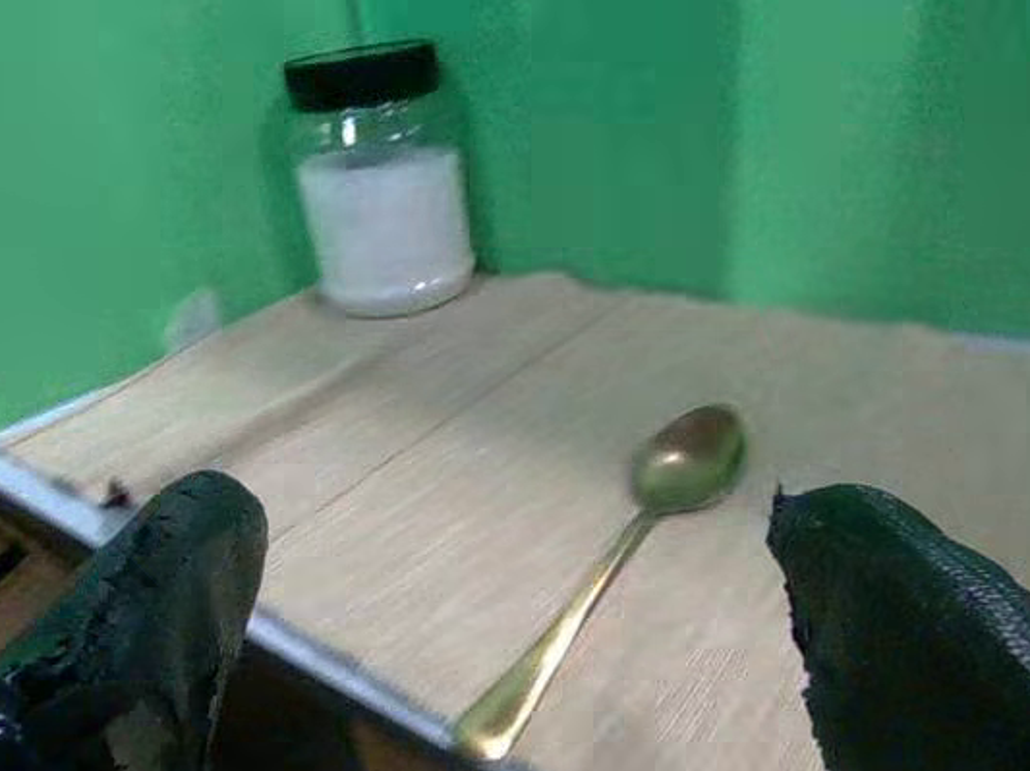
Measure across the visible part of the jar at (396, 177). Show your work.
Physical span ≈ 10.6 cm
Opposite edges: (299, 195), (461, 166)
Apparent span = √((461 - 299)² + (195 - 166)²) = 165 px
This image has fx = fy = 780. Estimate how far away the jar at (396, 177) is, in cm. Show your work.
Distance = focal length × physical span / apparent span = 780 × 10.6 / 165 = 50.1 cm
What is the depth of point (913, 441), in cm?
33.5
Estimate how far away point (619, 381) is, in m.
0.411
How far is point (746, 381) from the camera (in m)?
0.395
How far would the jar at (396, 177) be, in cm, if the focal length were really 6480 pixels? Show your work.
Distance = focal length × physical span / apparent span = 6480 × 10.6 / 165 = 416.3 cm
